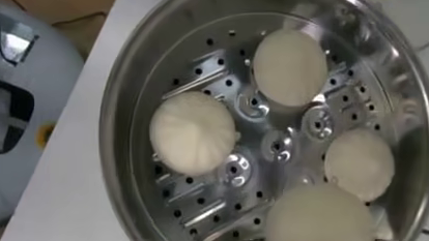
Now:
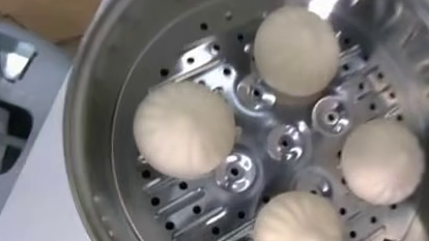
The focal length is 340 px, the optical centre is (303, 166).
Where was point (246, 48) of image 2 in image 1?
[246, 61]
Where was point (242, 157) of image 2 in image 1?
[241, 158]
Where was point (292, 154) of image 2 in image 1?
[283, 156]
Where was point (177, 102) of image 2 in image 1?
[188, 112]
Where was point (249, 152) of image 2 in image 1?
[246, 153]
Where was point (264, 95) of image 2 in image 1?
[261, 105]
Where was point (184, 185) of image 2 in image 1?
[190, 180]
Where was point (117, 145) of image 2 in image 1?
[134, 144]
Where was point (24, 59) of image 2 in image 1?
[25, 41]
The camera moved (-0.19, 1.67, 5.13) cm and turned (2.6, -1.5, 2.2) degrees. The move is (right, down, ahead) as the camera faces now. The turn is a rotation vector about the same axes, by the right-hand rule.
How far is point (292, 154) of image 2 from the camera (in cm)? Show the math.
In image 1: (283, 156)
Lens distortion: small
Corrected for the turn = (283, 156) rotated by (-2.6, 1.5, -2.2) degrees = (292, 172)
Disparity in y = 172 - 154 = 18 px
Pixels from centre = 172 - 166 = 6 px
Depth = (focal length · move down - pixels from centre · move ahead) / disparity = (340 · 1.67 - 6 · 5.13) / 18 = (567.8 - 30.78) / 18 = 537.02 / 18 = 29.8 cm
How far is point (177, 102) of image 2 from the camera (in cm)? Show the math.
In image 1: (188, 112)
Lens distortion: small
Corrected for the turn = (188, 112) rotated by (-2.6, 1.5, -2.2) degrees = (197, 132)
Disparity in y = 132 - 102 = 30 px
Pixels from centre = 132 - 166 = -34 px
Depth = (focal length · move down - pixels from centre · move ahead) / disparity = (340 · 1.67 - (-34) · 5.13) / 30 = (567.8 - (-174.42)) / 30 = 742.22 / 30 = 24.7 cm
